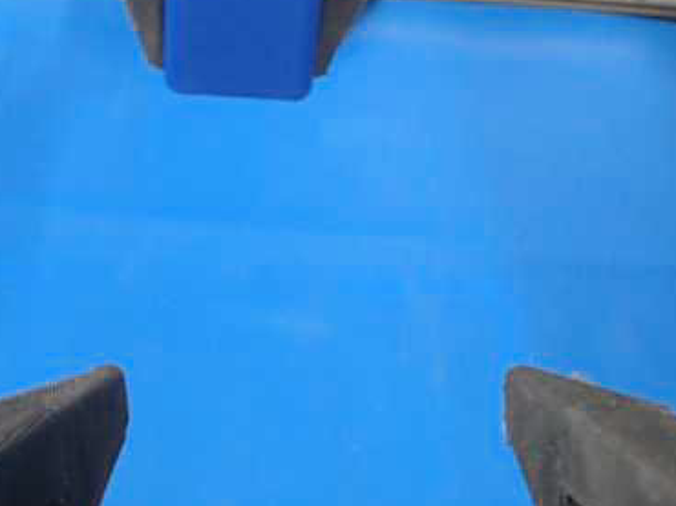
What's the depth to the point at (84, 287)? Roughly 54.2 cm.
What's the depth to the point at (39, 178)? Roughly 59.3 cm.
What's the depth to the point at (656, 388)? Roughly 53.4 cm.
